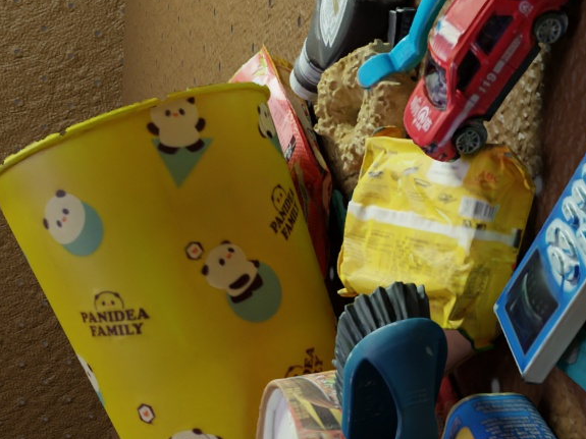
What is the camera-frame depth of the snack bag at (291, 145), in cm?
84.6
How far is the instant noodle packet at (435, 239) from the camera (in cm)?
53.3
